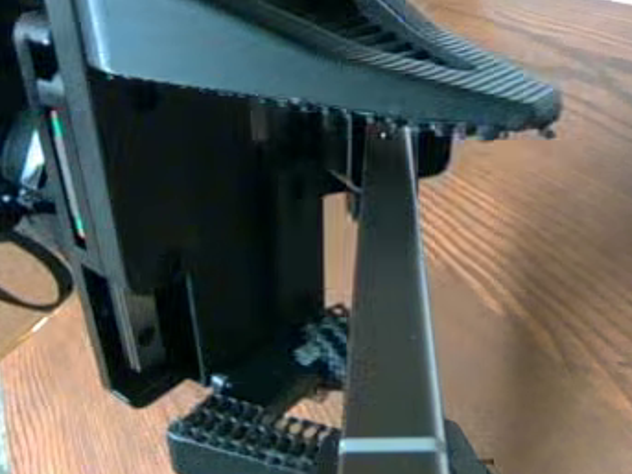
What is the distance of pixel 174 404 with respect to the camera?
0.565 metres

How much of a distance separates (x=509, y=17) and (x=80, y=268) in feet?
2.203

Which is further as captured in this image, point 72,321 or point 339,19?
point 72,321

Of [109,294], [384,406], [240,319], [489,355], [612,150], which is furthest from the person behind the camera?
[612,150]

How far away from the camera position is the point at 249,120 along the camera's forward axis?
0.152 m

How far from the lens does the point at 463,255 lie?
0.501 m

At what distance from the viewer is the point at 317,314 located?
0.195 meters

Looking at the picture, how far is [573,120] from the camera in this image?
21.09 inches

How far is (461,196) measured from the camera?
21.50 inches

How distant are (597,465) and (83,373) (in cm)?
53.1

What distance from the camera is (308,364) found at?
0.177 meters

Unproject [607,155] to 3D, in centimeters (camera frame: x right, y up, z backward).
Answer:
(24.7, 6.9, -48.9)

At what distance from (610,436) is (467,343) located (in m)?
0.123

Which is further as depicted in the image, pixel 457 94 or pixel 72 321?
pixel 72 321

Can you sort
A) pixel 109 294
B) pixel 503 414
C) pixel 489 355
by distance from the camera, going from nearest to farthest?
pixel 109 294, pixel 503 414, pixel 489 355

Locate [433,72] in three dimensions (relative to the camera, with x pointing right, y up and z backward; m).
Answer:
(0.019, 0.026, -0.094)

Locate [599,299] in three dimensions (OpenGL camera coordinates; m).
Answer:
(0.204, -0.045, -0.410)

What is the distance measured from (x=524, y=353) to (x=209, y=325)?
1.024ft

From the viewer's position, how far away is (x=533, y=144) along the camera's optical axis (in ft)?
1.781

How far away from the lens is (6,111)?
16.5 cm

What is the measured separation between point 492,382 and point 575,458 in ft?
0.254

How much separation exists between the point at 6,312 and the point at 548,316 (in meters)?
0.638

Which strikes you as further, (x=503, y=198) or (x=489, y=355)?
(x=503, y=198)
